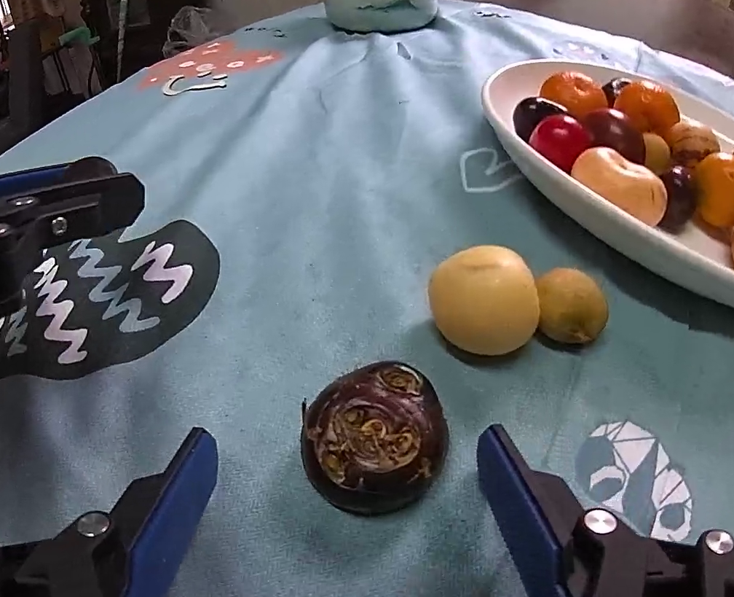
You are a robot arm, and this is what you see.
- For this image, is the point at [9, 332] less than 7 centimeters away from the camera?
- No
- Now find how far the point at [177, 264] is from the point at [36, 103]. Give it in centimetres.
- In the real scene, the point at [36, 103] and the point at [177, 264] are separated by 204.0 centimeters, point to point.
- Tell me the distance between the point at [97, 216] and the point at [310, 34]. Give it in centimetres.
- A straight line from the point at [97, 216] to the point at [310, 34] would be 44.5 centimeters long.
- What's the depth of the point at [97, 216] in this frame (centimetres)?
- In this image, the depth of the point at [97, 216] is roughly 11.7 centimeters.
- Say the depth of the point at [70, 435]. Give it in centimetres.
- The point at [70, 435] lies at roughly 12.8 centimeters from the camera.
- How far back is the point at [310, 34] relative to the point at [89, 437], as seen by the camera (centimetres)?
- The camera's distance to the point at [310, 34] is greater than its distance to the point at [89, 437] by 33.0 centimeters.
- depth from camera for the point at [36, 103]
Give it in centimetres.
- The depth of the point at [36, 103] is 144.1 centimeters.
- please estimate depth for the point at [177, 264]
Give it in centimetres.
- Seen from the camera, the point at [177, 264] lies at a depth of 18.9 centimeters.
